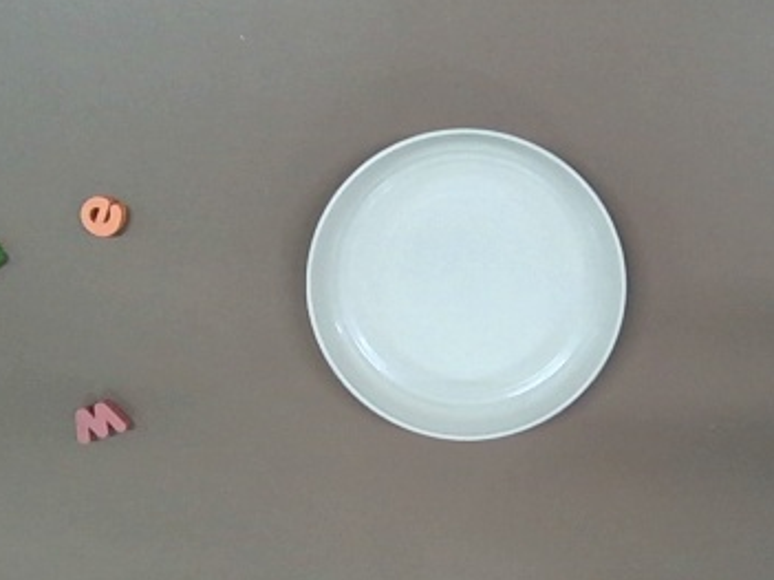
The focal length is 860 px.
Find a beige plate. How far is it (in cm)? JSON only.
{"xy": [466, 285], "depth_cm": 55.0}
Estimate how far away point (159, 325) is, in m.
0.56
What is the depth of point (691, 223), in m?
0.54
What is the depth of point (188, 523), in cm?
60.0
